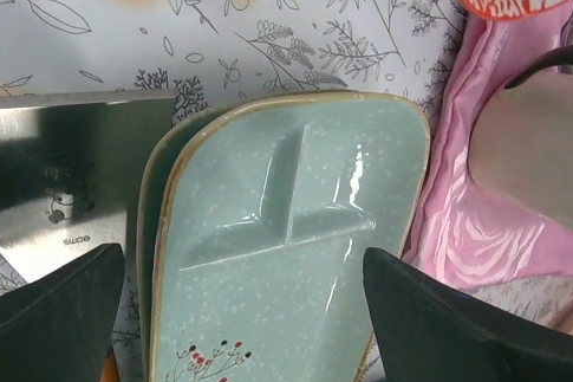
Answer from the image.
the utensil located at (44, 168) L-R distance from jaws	Left by 73 mm.
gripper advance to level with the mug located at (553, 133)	109 mm.
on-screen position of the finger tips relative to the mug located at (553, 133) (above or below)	Below.
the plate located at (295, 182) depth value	196 mm.
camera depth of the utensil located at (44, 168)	170 mm.
